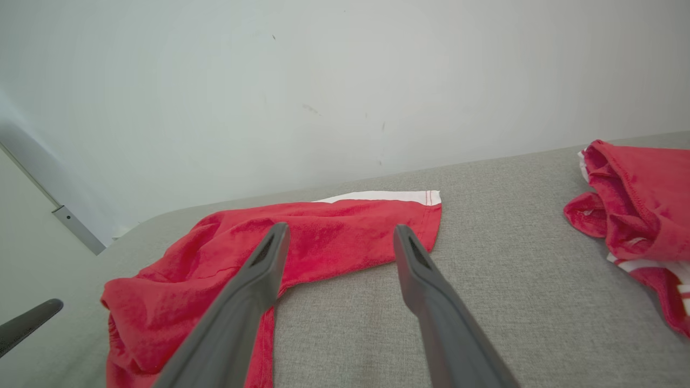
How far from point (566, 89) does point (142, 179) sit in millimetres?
1188

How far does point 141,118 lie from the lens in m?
0.740

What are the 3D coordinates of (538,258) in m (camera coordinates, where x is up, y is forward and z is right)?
(-0.050, 0.203, 0.149)

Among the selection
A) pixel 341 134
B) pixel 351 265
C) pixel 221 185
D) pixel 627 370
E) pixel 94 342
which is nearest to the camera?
pixel 627 370

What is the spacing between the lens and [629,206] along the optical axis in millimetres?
189

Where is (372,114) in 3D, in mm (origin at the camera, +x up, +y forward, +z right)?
(178, 600, 61)

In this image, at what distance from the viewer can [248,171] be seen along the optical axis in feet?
2.526

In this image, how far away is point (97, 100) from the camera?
0.736 metres

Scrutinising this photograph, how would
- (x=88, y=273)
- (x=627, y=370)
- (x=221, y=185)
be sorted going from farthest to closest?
(x=221, y=185) → (x=88, y=273) → (x=627, y=370)

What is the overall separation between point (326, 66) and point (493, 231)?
1.559ft

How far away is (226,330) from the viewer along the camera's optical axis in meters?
0.063

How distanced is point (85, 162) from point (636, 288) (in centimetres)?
134.5

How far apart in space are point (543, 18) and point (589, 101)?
0.189m

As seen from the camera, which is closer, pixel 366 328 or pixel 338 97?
pixel 366 328

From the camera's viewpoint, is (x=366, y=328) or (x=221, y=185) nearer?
(x=366, y=328)

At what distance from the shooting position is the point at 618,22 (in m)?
0.416

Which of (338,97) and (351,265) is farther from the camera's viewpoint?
(338,97)

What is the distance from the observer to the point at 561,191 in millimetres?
258

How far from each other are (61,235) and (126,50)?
2.386 feet

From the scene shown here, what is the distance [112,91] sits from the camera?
0.708 metres

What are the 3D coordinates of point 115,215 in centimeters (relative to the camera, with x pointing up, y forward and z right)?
(-8.8, 103.5, -92.2)

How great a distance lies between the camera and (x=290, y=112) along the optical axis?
0.636 m

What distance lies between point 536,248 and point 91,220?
54.38 inches
